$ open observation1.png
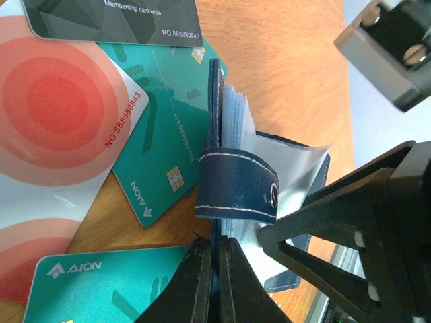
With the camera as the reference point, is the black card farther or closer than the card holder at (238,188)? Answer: farther
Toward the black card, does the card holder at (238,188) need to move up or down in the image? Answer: up
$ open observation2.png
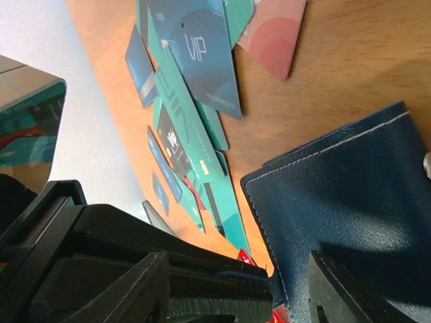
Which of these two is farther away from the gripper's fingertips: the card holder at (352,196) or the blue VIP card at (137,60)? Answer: the blue VIP card
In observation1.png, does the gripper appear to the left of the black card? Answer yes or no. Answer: no
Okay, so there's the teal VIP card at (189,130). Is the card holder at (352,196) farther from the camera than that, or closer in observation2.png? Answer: closer
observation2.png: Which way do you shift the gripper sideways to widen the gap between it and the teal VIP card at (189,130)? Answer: right
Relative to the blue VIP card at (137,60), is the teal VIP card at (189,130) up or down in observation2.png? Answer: down
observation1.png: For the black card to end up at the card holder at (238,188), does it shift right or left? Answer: right
